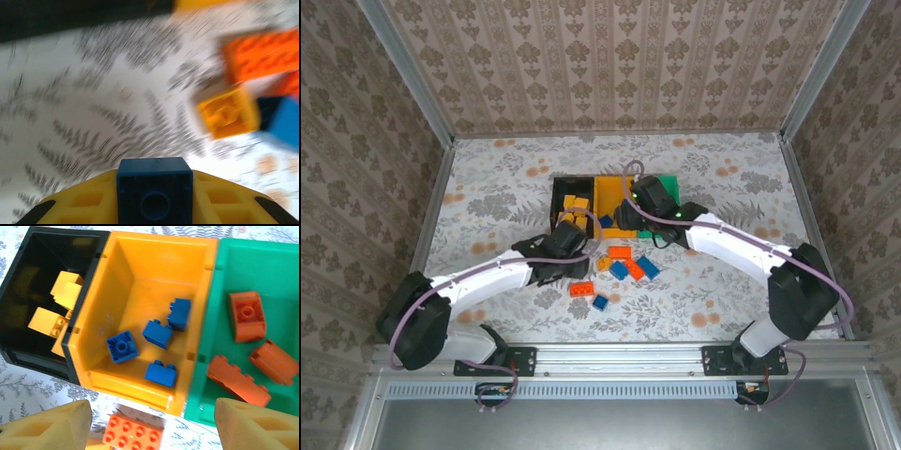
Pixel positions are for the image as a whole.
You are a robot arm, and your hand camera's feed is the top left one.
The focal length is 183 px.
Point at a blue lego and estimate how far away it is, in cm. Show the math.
Position in the image: (154, 186)
Edges: (116, 190), (192, 190)
Span in the image = 192 - 116 = 76 px
Actual span ≈ 3.0 cm
Depth = focal length * actual span / span in the image = 183 * 3.0 / 76 = 7.2 cm
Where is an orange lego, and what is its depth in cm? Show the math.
Position in the image: (261, 53)
Edges: (258, 34), (268, 75)
Span in the image = sqrt((268 - 258)^2 + (75 - 34)^2) = 42 px
Actual span ≈ 3.2 cm
Depth = focal length * actual span / span in the image = 183 * 3.2 / 42 = 13.9 cm
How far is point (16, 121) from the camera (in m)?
0.130
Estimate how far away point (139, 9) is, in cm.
12.1
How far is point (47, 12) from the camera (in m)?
0.121
